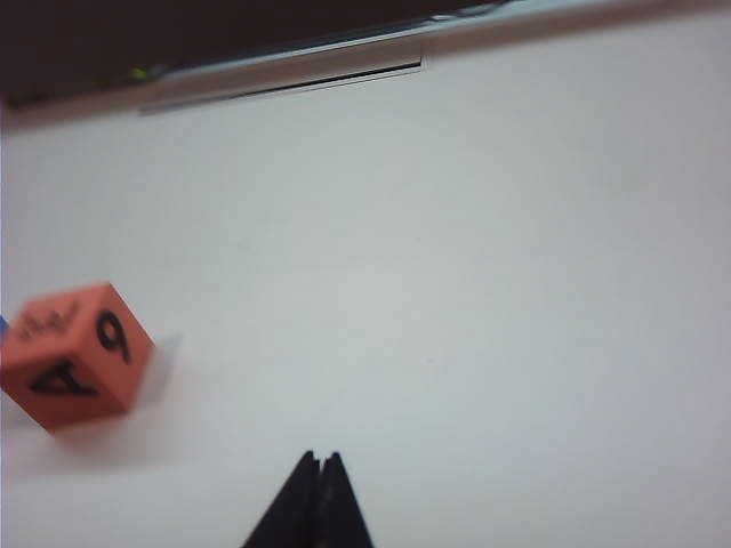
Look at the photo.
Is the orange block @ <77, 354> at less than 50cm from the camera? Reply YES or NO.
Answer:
YES
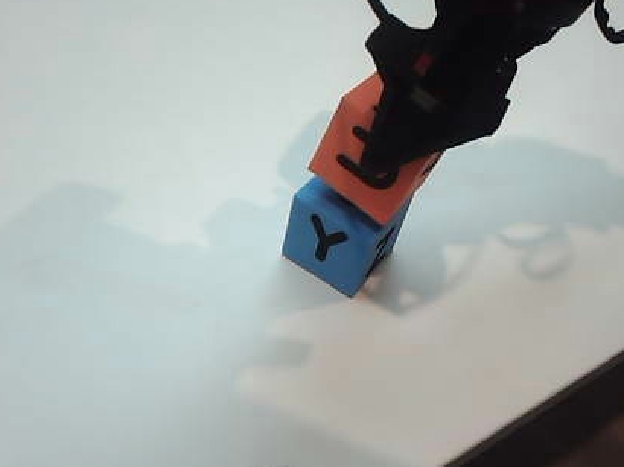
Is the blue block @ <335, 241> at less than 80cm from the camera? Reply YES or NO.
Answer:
YES
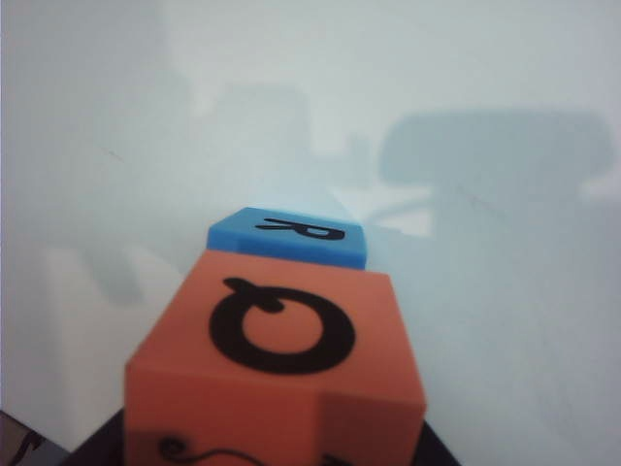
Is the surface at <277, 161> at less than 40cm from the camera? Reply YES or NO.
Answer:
YES
